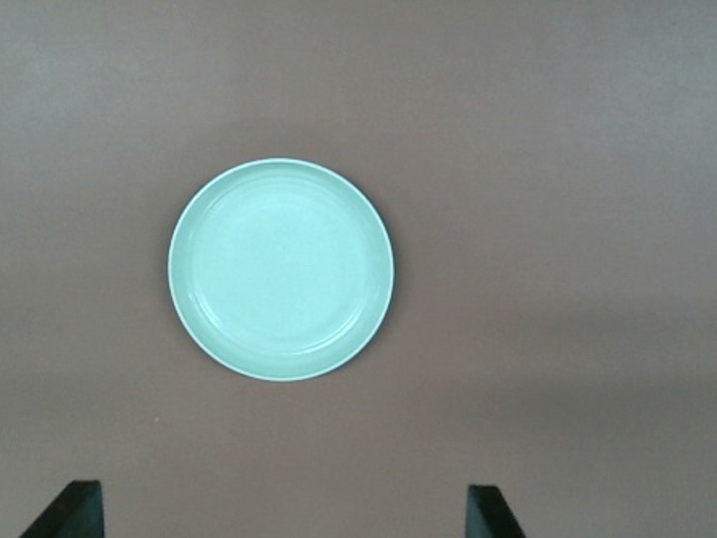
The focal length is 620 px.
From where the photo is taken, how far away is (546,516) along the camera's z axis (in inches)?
24.18

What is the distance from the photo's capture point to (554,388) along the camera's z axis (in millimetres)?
592

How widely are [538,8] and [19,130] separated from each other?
469mm

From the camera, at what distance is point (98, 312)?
569 millimetres

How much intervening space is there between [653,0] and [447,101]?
193 millimetres

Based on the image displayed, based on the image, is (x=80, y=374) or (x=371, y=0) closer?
(x=371, y=0)

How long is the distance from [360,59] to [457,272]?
0.21 metres

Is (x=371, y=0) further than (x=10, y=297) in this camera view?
No

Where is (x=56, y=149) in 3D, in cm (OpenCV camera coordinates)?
(-27.2, -10.8, 54.3)

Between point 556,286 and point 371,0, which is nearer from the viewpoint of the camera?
point 371,0

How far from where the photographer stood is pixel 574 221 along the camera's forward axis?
567 millimetres

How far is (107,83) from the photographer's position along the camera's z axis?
1.756 ft

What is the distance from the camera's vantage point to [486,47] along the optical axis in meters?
0.54

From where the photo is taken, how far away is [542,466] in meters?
0.60

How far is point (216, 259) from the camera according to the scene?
557 mm

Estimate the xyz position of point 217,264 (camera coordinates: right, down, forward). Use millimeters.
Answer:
(-128, -4, 558)

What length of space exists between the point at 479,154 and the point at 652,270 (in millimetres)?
193

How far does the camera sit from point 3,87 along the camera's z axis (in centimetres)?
53.3

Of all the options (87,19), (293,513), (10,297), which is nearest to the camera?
(87,19)

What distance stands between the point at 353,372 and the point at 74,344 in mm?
267

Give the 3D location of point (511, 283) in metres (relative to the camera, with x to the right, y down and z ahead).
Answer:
(0.140, 0.013, 0.575)

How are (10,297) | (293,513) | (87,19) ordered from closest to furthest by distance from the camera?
(87,19) < (10,297) < (293,513)

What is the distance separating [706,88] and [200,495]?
0.60 m
